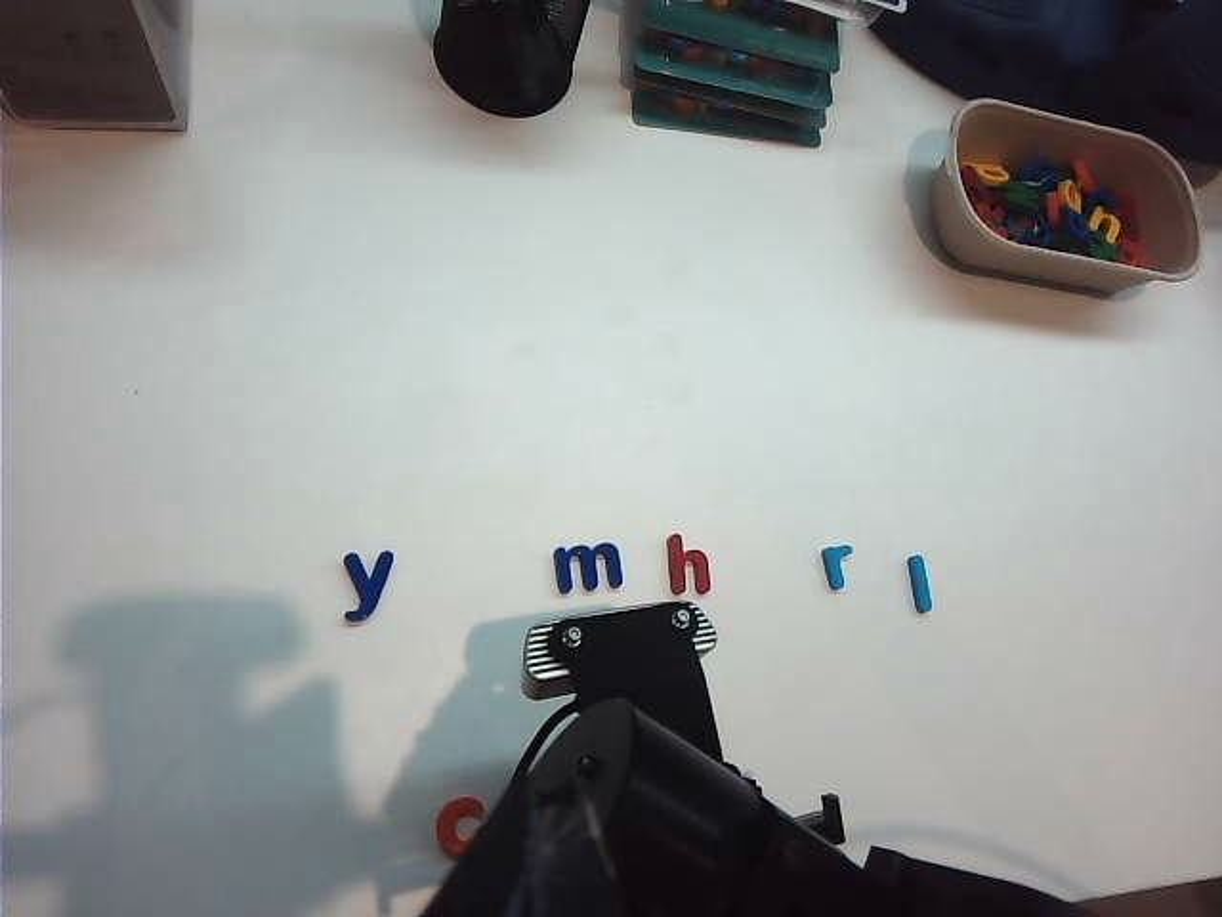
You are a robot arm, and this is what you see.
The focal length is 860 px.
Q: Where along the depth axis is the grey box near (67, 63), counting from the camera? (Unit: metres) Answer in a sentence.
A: The depth is 0.41m.
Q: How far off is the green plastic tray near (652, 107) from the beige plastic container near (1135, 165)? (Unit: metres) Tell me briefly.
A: approx 0.34m
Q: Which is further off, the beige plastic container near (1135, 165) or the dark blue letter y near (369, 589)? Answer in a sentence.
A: The beige plastic container is the farther one.
